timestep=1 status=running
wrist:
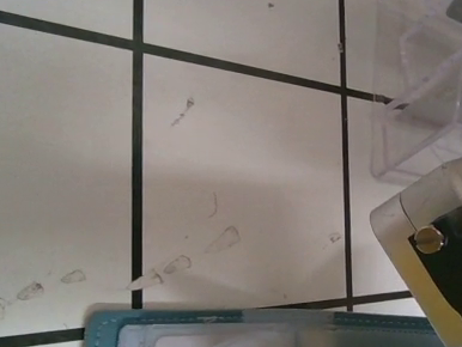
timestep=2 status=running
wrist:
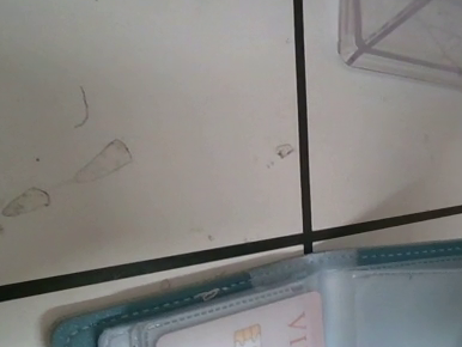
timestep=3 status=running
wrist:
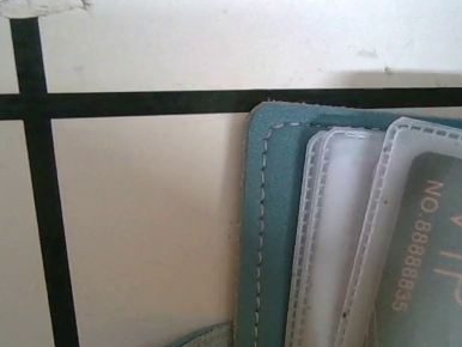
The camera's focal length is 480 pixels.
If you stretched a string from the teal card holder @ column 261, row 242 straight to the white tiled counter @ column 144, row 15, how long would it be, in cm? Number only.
4.3
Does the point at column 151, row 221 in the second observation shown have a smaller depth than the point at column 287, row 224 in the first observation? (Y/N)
Y
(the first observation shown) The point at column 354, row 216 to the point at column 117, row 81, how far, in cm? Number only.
12.0
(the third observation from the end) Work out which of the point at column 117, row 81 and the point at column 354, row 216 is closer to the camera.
point at column 117, row 81
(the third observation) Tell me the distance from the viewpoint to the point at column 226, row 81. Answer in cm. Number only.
8.5
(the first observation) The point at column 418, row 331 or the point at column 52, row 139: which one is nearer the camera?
point at column 52, row 139
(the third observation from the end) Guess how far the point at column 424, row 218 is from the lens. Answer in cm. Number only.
9.2
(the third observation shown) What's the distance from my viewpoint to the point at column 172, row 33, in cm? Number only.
8.2
